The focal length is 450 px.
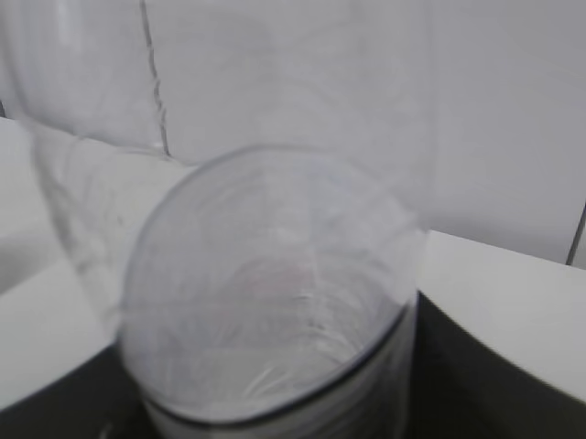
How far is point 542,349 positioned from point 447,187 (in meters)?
0.145

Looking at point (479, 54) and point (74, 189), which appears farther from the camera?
point (74, 189)

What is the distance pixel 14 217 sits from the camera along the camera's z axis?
0.441m

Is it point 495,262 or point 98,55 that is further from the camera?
point 98,55

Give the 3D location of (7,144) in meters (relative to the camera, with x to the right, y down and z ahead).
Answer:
(-0.393, -0.080, 0.619)

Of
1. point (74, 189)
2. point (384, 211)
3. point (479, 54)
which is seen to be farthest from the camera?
point (74, 189)

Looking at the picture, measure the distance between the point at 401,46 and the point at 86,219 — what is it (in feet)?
1.037

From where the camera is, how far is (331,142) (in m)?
0.404

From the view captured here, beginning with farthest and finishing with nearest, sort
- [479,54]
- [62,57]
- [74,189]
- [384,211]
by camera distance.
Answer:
[62,57] > [74,189] > [384,211] > [479,54]

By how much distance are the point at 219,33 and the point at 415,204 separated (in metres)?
0.238

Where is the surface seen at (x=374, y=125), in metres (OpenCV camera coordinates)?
(0.067, -0.065, 0.379)

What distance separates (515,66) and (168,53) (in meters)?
0.326

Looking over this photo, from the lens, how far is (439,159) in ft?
1.191

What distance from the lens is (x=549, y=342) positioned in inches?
10.60

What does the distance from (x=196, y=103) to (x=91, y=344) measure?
270mm

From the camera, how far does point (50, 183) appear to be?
0.498 meters

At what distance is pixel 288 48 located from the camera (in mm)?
391

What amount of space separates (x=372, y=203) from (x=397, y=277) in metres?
0.075

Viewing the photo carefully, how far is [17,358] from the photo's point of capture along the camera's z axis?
283 mm

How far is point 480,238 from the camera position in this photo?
1.225 feet

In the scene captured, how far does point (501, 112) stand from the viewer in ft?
1.064

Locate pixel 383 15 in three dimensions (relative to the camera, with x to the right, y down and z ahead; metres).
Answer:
(0.066, -0.141, 0.339)

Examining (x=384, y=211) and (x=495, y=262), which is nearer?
(x=495, y=262)
